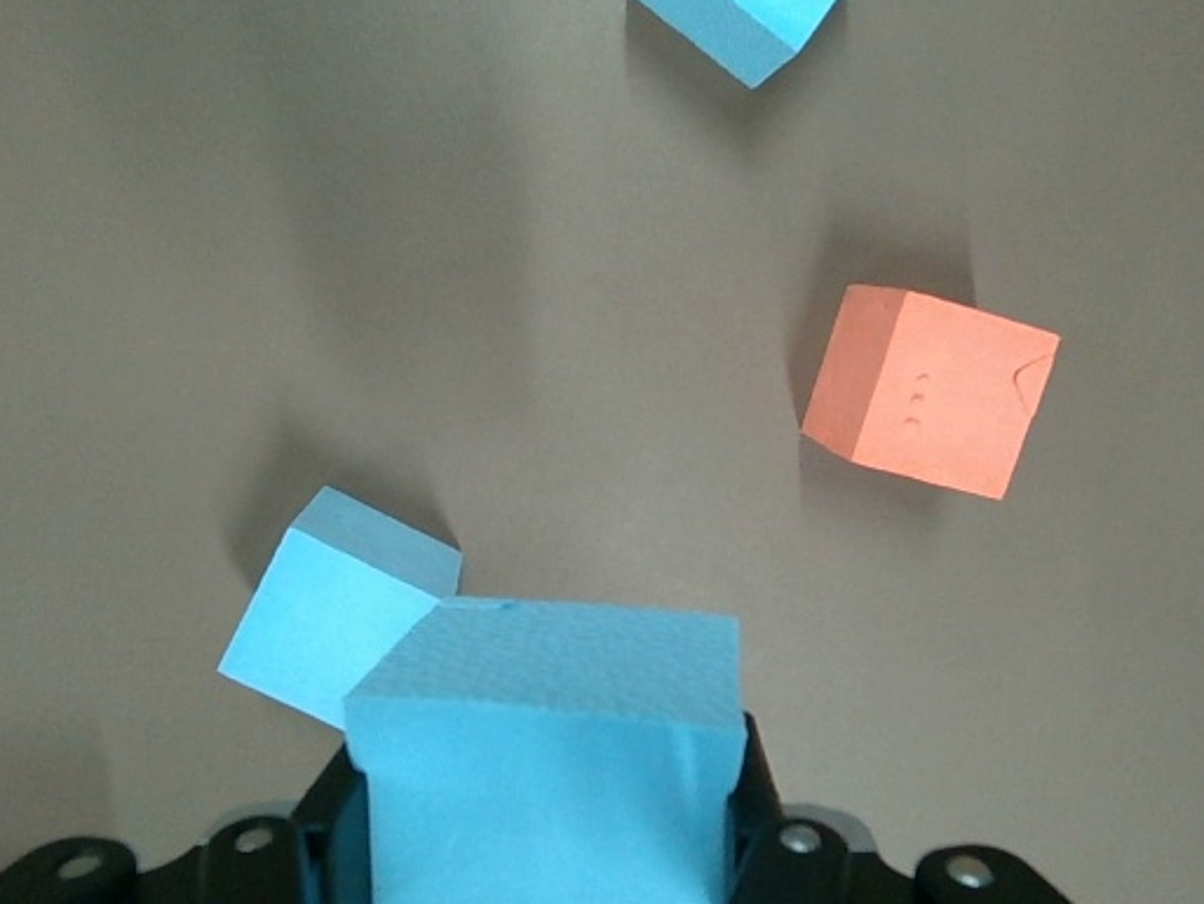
Suppose the robot wants the orange block at (930, 383) dead centre in its view. Should it rotate the camera left or right?
right

Would sliding the light blue block at (353, 578) rightward in the image start closing the horizontal gap to the orange block at (930, 383)?
yes

If this picture were projected onto a translucent screen, which side would the light blue block at (353, 578) be on for someone watching from behind it: right or left?
right

